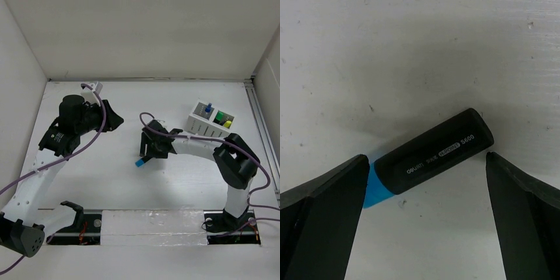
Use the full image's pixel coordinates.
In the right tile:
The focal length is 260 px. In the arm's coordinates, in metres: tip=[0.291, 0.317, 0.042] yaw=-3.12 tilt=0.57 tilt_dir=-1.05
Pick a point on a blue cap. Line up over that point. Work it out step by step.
Blue cap: pixel (376, 192)
Where the gripper would land: (426, 158)
Gap right in the image ~ -0.035 m
Gap up in the image ~ -0.028 m
Image right, in the arm's axes = (cos(yaw), sin(yaw)) = (cos(-3.12), sin(-3.12)) = (-1.000, -0.022)
Image up, in the arm's axes = (-sin(yaw), cos(yaw)) = (0.022, -1.000)
Move = gap right * image right + gap up * image up = -0.035 * (-1.000, -0.022) + (-0.028) * (0.022, -1.000) = (0.034, 0.029) m
Goal = tip + move = (0.291, 0.317) + (0.034, 0.029) = (0.325, 0.346) m
Length of the move = sqrt(0.034**2 + 0.029**2) = 0.045 m
Lined up already (within 0.02 m)? 0.045 >= 0.02, so no
